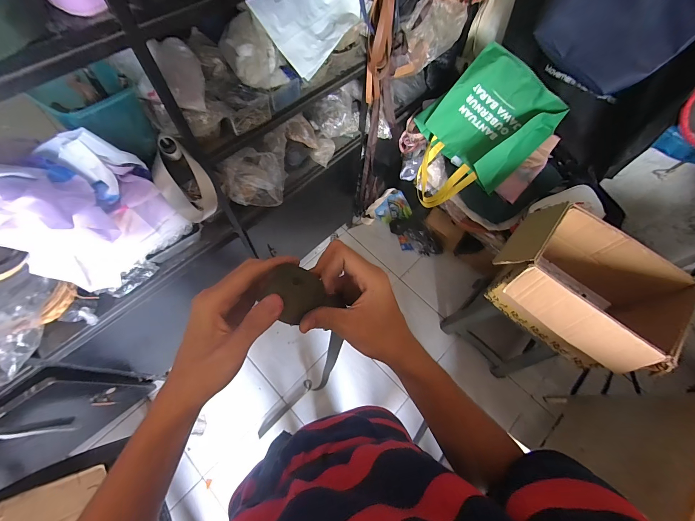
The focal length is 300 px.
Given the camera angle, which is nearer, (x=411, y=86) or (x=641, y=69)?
(x=641, y=69)

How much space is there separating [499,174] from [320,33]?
77.4 cm

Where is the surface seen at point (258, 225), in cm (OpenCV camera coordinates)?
(-30.8, -12.0, 103.2)

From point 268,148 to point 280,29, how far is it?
0.311 m

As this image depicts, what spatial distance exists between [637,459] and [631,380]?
850 millimetres

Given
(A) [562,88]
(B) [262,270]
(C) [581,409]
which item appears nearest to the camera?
(B) [262,270]

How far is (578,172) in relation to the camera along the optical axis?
3.512 ft

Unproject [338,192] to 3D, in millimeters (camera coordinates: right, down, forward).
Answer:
(-41, -308, 1342)

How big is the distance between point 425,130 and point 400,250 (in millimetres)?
671

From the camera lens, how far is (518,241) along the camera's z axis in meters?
0.842

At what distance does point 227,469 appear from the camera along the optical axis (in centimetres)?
117.4

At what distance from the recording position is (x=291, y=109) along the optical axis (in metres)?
0.761

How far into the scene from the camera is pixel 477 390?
1423mm

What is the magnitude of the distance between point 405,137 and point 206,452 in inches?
59.90

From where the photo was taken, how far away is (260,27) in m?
0.580

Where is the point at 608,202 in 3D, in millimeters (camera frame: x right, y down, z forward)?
(988, -220, 1125)

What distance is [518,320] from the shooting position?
0.980 meters

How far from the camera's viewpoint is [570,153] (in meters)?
1.067

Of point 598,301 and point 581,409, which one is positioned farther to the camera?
point 581,409

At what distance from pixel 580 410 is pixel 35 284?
1752 mm

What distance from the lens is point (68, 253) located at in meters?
0.563

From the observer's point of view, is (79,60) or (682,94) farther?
(682,94)

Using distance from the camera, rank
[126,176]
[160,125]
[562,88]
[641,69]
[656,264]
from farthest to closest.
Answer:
[562,88] → [656,264] → [641,69] → [160,125] → [126,176]
